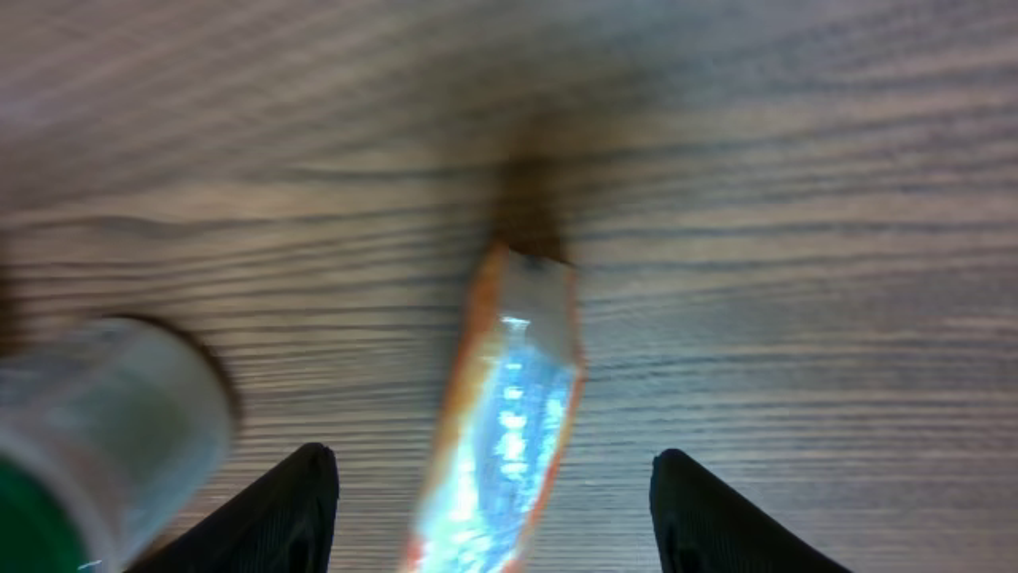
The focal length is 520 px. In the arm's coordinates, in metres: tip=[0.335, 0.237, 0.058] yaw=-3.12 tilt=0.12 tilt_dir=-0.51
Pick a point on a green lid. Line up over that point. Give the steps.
Green lid: at (40, 543)
Where the gripper would land: (509, 434)
Offset right in the image ~ -0.102 m
Offset up in the image ~ -0.028 m
Image right, in the arm's axes = (cos(yaw), sin(yaw)) = (cos(-3.12), sin(-3.12)) = (-1.000, -0.022)
Image up, in the arm's axes = (-sin(yaw), cos(yaw)) = (0.022, -1.000)
Move = offset right * image right + offset up * image up = -0.102 * (-1.000, -0.022) + (-0.028) * (0.022, -1.000) = (0.101, 0.030) m
New position = tip + move = (0.335, 0.237) + (0.101, 0.030) = (0.436, 0.267) m
Length of the move = sqrt(0.101**2 + 0.030**2) = 0.105 m
Lined up before moving (within 0.02 m)? 0.105 >= 0.02, so no
